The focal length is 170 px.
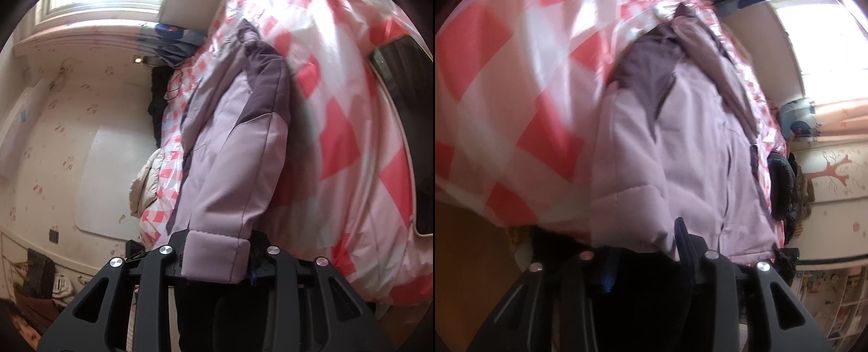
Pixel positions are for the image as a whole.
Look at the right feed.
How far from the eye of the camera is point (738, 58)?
69.9 cm

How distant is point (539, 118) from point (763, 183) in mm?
737

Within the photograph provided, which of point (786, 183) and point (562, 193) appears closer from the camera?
point (562, 193)

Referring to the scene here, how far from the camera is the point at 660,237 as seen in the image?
99 millimetres

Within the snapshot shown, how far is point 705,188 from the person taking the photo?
0.223 meters

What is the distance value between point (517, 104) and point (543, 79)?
2.5cm

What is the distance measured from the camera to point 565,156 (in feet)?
0.363

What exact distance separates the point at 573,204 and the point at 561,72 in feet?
0.344

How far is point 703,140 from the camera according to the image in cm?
24.9

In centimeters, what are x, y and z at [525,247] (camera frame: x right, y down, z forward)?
(-33.8, 19.0, 34.4)

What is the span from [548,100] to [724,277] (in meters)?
0.139

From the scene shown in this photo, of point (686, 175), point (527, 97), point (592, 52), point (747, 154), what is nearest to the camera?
point (527, 97)

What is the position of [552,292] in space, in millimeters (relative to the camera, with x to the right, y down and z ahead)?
(-47, 55, 59)

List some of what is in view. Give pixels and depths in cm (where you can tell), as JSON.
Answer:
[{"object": "black jacket", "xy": [781, 186], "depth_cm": 68.6}, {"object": "lilac padded jacket", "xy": [676, 160], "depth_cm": 19.7}, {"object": "painted tree", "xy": [838, 171]}, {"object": "window", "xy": [831, 34]}]

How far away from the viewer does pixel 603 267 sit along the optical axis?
0.238ft

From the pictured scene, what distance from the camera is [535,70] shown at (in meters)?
0.076

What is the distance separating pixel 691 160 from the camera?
0.687ft

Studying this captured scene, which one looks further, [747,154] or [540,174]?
[747,154]
